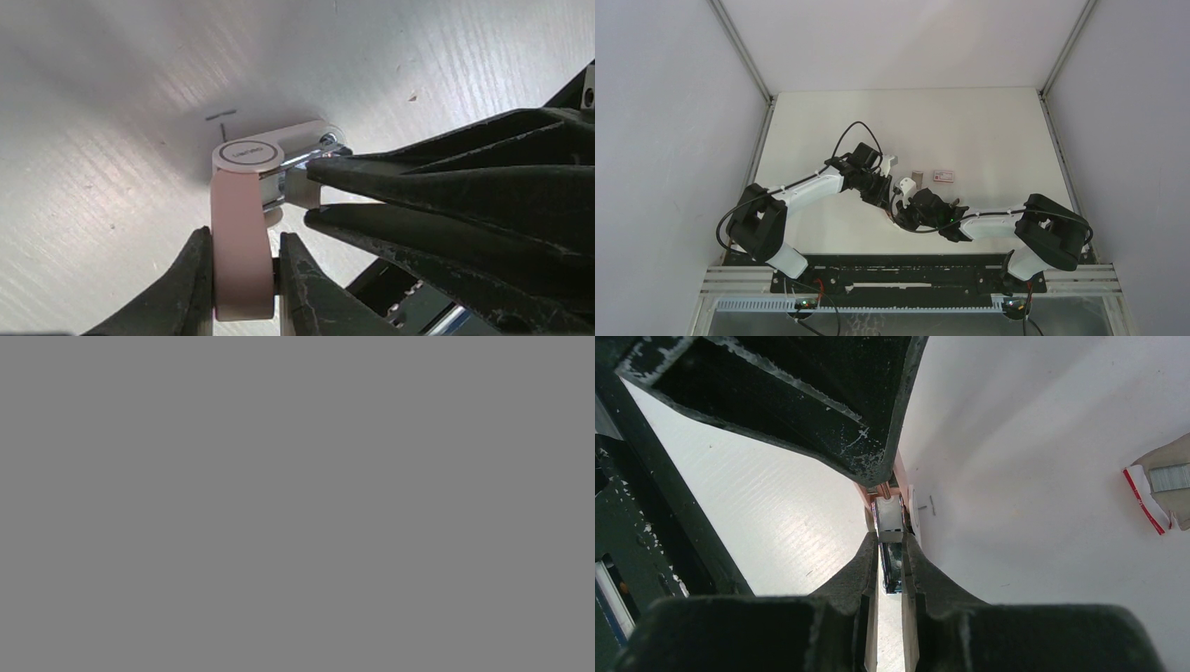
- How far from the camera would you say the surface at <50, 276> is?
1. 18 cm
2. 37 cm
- 1. 18 cm
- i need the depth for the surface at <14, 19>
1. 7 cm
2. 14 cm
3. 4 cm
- 2. 14 cm
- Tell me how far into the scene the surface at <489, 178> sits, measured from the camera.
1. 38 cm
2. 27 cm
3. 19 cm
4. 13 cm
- 4. 13 cm
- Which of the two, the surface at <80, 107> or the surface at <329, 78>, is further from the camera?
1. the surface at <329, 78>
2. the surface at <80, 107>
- 1. the surface at <329, 78>
